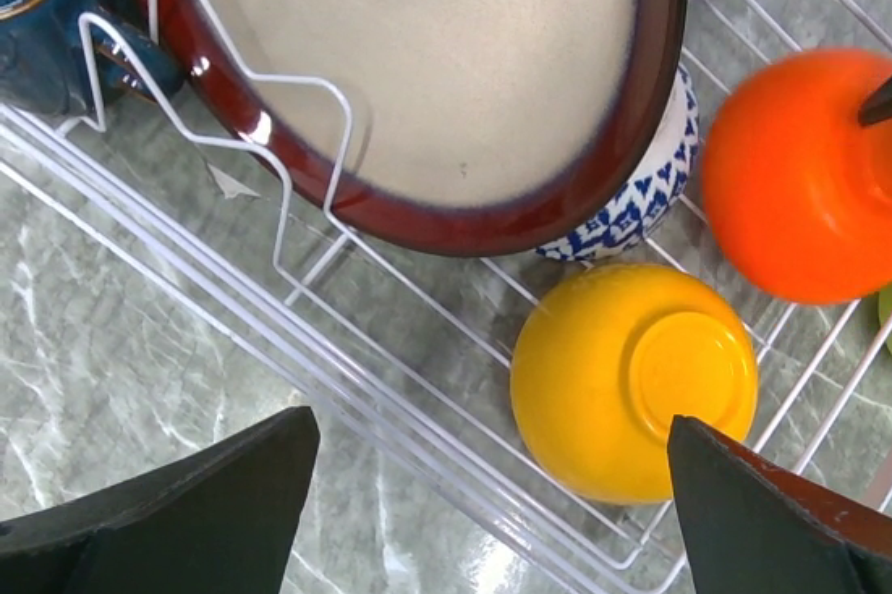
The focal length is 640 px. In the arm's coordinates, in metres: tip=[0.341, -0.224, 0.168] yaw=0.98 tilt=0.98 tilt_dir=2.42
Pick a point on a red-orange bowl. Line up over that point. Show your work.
Red-orange bowl: at (821, 203)
Spot straight below the gripper: (439, 418)
Error right in the picture ≈ 0.133 m
Error up in the picture ≈ 0.083 m
Picture right, in the arm's axes = (cos(yaw), sin(yaw)) = (cos(0.98), sin(0.98)) = (0.557, 0.830)
Picture up, in the arm's axes = (-sin(yaw), cos(yaw)) = (-0.830, 0.557)
Move = error right * picture right + error up * picture up = 0.133 * (0.557, 0.830) + 0.083 * (-0.830, 0.557) = (0.005, 0.157) m
Target = tip + move = (0.341, -0.224) + (0.005, 0.157) = (0.346, -0.067) m
Distance to move = sqrt(0.005^2 + 0.157^2) = 0.157 m
Lined up before the move (within 0.02 m)? 0.157 >= 0.02, so no
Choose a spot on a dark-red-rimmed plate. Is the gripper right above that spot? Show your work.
Dark-red-rimmed plate: at (505, 83)
Spot straight below the gripper: (439, 418)
Error right in the picture ≈ 0.009 m
Error up in the picture ≈ 0.110 m
Picture right, in the arm's axes = (cos(yaw), sin(yaw)) = (cos(0.98), sin(0.98)) = (0.557, 0.830)
Picture up, in the arm's axes = (-sin(yaw), cos(yaw)) = (-0.830, 0.557)
Move = error right * picture right + error up * picture up = 0.009 * (0.557, 0.830) + 0.110 * (-0.830, 0.557) = (-0.086, 0.069) m
Target = tip + move = (0.341, -0.224) + (-0.086, 0.069) = (0.255, -0.155) m
Distance to move = sqrt((-0.086)^2 + 0.069^2) = 0.110 m
Lined up (within 0.02 m)? 0.110 >= 0.02, so no
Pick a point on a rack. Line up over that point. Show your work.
Rack: at (264, 264)
Spot straight below the gripper: (439, 418)
Error right in the picture ≈ -0.082 m
Error up in the picture ≈ 0.068 m
Picture right, in the arm's axes = (cos(yaw), sin(yaw)) = (cos(0.98), sin(0.98)) = (0.557, 0.830)
Picture up, in the arm's axes = (-sin(yaw), cos(yaw)) = (-0.830, 0.557)
Move = error right * picture right + error up * picture up = -0.082 * (0.557, 0.830) + 0.068 * (-0.830, 0.557) = (-0.102, -0.030) m
Target = tip + move = (0.341, -0.224) + (-0.102, -0.030) = (0.239, -0.254) m
Distance to move = sqrt((-0.102)^2 + (-0.030)^2) = 0.106 m
Lined up before the move (within 0.02 m)? 0.106 >= 0.02, so no
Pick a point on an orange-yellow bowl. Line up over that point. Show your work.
Orange-yellow bowl: at (627, 348)
Spot straight below the gripper: (439, 418)
Error right in the picture ≈ 0.063 m
Error up in the picture ≈ 0.028 m
Picture right, in the arm's axes = (cos(yaw), sin(yaw)) = (cos(0.98), sin(0.98)) = (0.557, 0.830)
Picture up, in the arm's axes = (-sin(yaw), cos(yaw)) = (-0.830, 0.557)
Move = error right * picture right + error up * picture up = 0.063 * (0.557, 0.830) + 0.028 * (-0.830, 0.557) = (0.012, 0.068) m
Target = tip + move = (0.341, -0.224) + (0.012, 0.068) = (0.353, -0.156) m
Distance to move = sqrt(0.012^2 + 0.068^2) = 0.069 m
Lined up before the move (within 0.02 m)? 0.069 >= 0.02, so no
